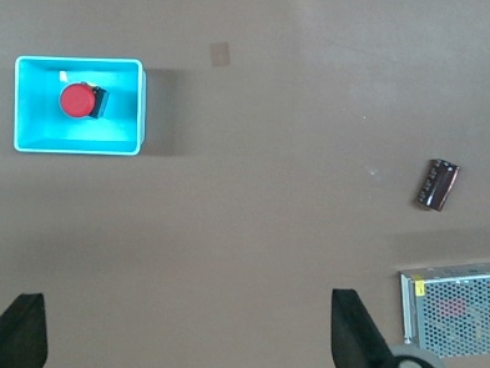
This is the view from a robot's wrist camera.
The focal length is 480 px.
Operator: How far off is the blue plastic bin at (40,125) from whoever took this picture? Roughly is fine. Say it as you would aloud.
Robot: twenty-four inches
